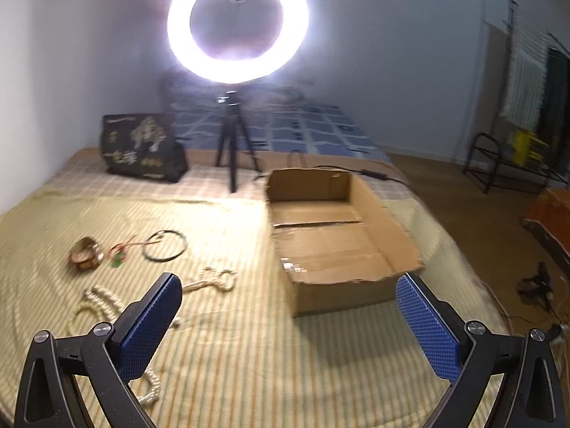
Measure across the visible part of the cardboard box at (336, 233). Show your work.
Physical size ~ 18.1 cm
Edge pixels: (276, 246), (396, 222)
Size in pixels = sqrt((396 - 276)**2 + (246 - 222)**2) = 122 px
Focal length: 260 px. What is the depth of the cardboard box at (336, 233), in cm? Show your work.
Depth = focal length * physical size / size in pixels = 260 * 18.1 / 122 = 38.6 cm
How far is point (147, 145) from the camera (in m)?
0.489
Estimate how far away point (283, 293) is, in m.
0.300
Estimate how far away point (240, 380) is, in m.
0.199
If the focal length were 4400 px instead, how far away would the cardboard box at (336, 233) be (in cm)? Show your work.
Depth = focal length * physical size / size in pixels = 4400 * 18.1 / 122 = 652.8 cm
